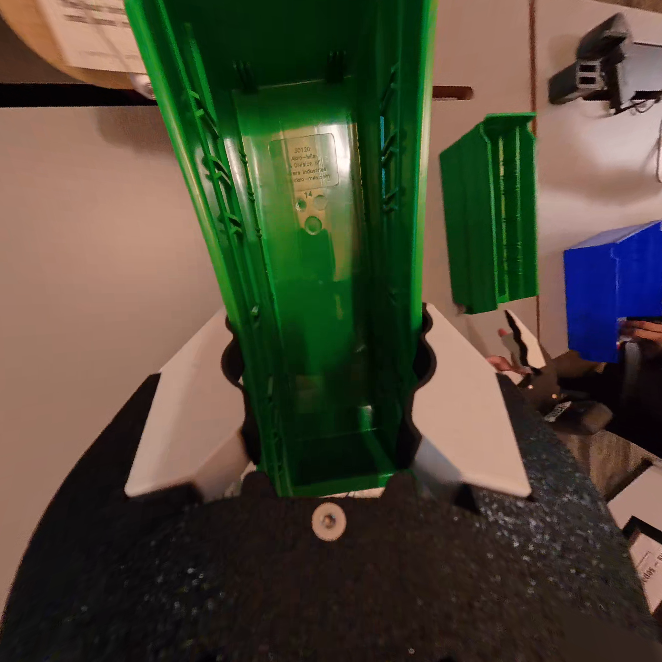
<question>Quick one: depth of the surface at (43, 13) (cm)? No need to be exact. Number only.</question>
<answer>19</answer>
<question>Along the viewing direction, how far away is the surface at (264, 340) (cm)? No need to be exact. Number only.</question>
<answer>16</answer>
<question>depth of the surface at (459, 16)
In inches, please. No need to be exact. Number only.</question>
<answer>18</answer>
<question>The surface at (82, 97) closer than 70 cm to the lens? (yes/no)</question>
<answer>yes</answer>
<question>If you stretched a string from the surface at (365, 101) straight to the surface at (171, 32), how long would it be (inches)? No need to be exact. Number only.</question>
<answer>4</answer>
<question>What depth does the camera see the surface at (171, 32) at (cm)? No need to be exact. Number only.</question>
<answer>11</answer>
